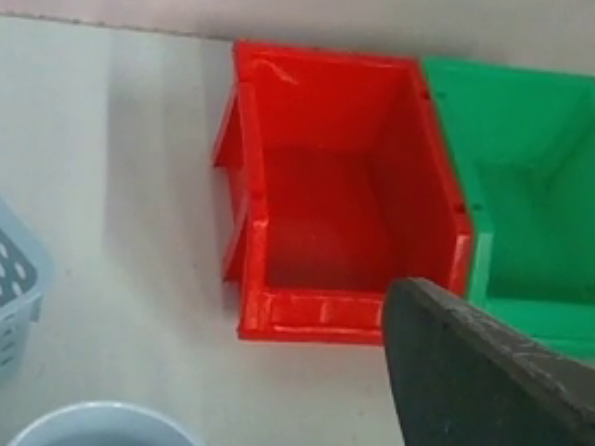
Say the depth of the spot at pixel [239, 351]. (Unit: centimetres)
52.9 centimetres
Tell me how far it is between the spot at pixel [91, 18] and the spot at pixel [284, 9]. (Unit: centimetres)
14.3 centimetres
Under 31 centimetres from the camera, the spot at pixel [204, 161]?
No
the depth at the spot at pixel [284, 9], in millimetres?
695 millimetres
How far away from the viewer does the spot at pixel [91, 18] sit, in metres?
0.677 metres
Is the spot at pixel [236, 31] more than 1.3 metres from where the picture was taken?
No
